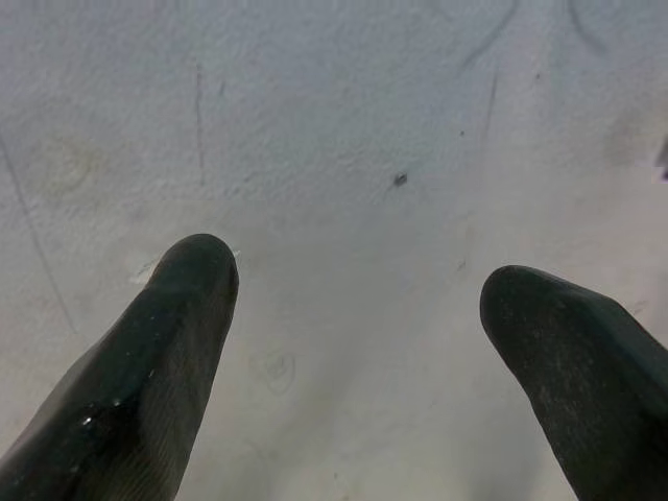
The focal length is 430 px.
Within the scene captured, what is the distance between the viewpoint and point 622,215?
307 millimetres

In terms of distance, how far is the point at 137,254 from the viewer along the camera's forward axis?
0.23 m

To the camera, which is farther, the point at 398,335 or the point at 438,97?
the point at 398,335

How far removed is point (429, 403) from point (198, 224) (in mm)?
242

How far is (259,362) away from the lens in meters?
0.28

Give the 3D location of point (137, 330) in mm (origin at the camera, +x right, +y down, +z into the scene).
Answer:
(-29, 13, 64)

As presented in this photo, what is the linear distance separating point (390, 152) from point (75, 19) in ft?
0.51

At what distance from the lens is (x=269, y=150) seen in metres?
0.22

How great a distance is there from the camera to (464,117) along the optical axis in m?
0.24

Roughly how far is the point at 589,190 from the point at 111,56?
0.29 m

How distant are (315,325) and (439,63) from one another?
0.565 feet

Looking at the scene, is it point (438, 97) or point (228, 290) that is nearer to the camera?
point (228, 290)

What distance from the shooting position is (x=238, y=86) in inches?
7.92

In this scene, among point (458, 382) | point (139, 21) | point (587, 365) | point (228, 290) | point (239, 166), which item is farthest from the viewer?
point (458, 382)

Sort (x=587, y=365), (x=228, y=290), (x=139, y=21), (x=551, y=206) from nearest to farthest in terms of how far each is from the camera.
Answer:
(x=587, y=365) < (x=228, y=290) < (x=139, y=21) < (x=551, y=206)

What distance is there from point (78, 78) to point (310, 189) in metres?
0.12

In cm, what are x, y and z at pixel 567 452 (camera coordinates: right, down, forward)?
(4.1, 3.6, 7.4)

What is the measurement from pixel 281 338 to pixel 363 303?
0.193 ft

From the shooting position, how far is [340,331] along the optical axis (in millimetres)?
291

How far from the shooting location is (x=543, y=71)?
0.24 m

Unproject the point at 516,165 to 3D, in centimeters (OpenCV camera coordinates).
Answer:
(11.2, -5.0, 26.2)

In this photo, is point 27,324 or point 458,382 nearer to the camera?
point 27,324

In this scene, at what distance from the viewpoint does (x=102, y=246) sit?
0.730 ft
